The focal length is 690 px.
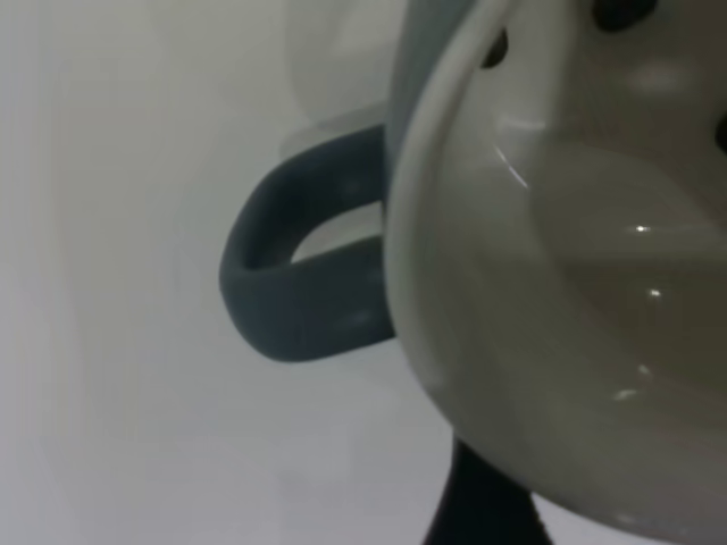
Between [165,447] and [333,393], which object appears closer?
[333,393]

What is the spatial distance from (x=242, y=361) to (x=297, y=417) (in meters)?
0.022

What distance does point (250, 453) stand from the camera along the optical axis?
0.205 metres

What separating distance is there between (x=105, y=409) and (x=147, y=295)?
0.142ft

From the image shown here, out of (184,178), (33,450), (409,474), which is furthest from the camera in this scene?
(33,450)

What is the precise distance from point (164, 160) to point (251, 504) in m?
0.108

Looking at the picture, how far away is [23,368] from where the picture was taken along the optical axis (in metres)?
0.208

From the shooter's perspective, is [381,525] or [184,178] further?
[381,525]

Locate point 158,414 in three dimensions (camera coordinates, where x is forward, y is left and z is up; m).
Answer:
(0.206, 0.063, -0.040)

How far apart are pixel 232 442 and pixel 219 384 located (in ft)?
0.066

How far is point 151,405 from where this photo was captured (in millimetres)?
205

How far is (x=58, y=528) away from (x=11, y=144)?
136 millimetres

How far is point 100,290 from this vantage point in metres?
0.193

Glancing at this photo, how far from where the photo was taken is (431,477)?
0.641ft

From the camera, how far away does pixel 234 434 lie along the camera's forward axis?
203mm

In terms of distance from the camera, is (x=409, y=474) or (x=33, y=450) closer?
(x=409, y=474)

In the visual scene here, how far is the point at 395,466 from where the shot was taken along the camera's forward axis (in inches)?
7.70

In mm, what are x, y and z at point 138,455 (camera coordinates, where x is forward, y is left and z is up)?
(215, 72, -54)

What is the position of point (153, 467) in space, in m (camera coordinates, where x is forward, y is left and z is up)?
(0.216, 0.067, -0.058)

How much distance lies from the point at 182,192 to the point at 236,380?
0.054m

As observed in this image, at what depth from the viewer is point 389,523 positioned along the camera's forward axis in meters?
0.207

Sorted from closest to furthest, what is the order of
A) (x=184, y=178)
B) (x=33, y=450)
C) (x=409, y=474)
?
(x=184, y=178)
(x=409, y=474)
(x=33, y=450)

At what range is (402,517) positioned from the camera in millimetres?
204
